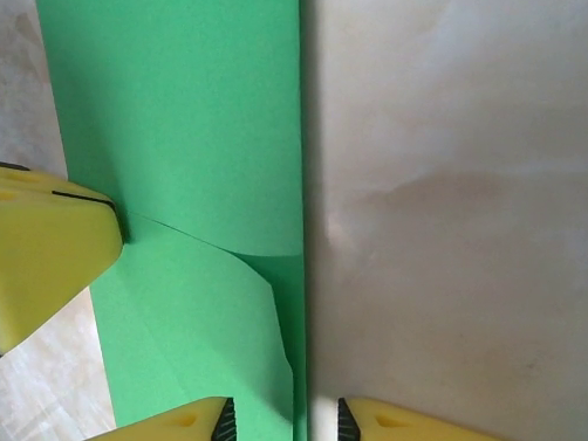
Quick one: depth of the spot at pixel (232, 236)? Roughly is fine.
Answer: 0.10 meters
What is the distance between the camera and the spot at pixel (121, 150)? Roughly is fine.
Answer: 0.12 meters
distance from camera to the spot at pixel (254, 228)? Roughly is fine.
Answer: 0.09 meters
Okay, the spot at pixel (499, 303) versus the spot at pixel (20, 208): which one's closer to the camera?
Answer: the spot at pixel (499, 303)
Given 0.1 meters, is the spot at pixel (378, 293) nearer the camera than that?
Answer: yes
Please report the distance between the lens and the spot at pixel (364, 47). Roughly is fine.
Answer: 0.07 meters
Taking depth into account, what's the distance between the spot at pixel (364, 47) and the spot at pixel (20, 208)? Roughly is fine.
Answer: 0.08 meters
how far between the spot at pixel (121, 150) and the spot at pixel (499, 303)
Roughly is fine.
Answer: 0.10 meters
